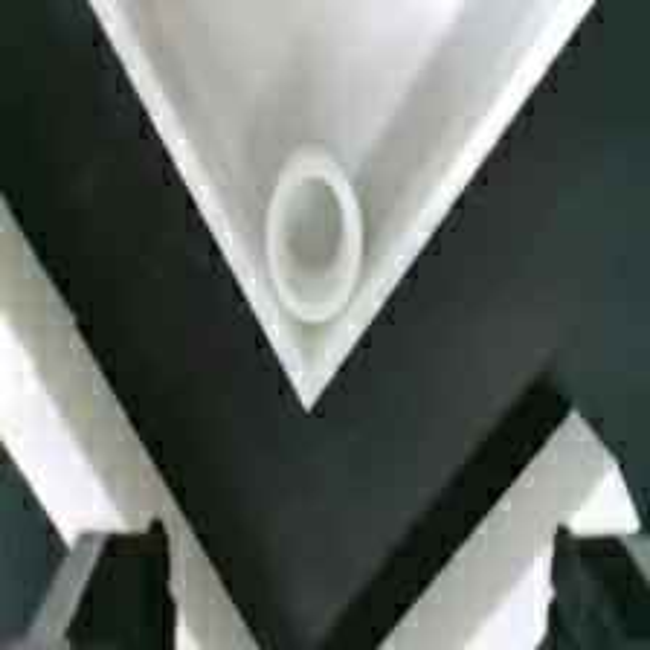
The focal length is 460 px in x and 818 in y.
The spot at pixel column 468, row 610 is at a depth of 0.188 m.
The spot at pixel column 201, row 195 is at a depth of 0.148 m.
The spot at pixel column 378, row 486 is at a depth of 0.203 m.
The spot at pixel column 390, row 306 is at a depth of 0.190 m.
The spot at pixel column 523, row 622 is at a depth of 0.186 m.
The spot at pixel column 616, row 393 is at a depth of 0.202 m.
